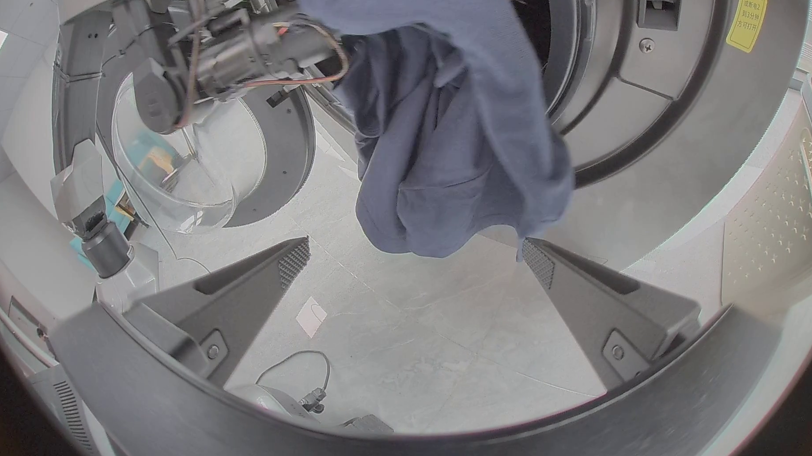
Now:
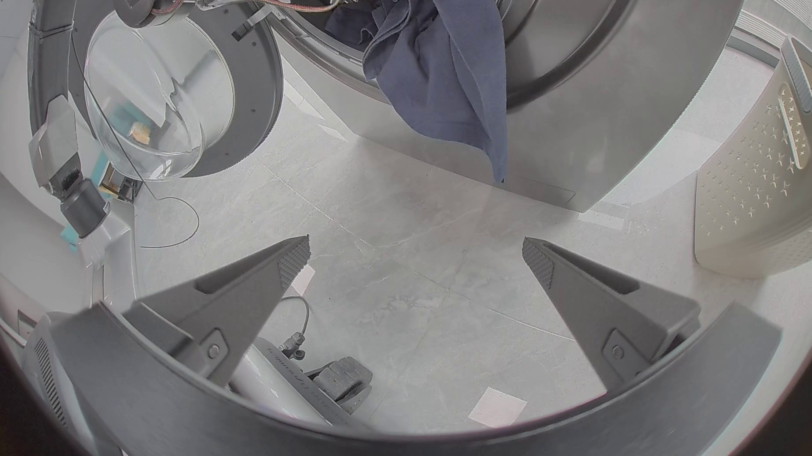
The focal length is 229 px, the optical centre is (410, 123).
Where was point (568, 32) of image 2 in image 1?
[616, 137]
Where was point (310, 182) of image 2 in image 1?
[335, 236]
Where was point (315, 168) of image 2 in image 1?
[339, 222]
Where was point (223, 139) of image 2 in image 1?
[252, 195]
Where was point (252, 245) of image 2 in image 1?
hidden
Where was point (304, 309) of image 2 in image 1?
[325, 365]
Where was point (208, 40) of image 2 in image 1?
[243, 104]
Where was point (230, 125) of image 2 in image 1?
[260, 184]
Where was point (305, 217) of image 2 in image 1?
[328, 272]
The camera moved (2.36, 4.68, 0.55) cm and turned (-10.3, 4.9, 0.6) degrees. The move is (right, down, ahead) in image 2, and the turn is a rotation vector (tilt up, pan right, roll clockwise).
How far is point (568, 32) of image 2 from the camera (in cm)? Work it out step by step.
Match in image 1: (616, 137)
Lens distortion: too large to triangulate
Depth by eye ≈ 13.0 cm
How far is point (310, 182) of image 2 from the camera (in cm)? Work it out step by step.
Match in image 1: (335, 236)
Lens distortion: too large to triangulate
Depth by eye ≈ 63.8 cm
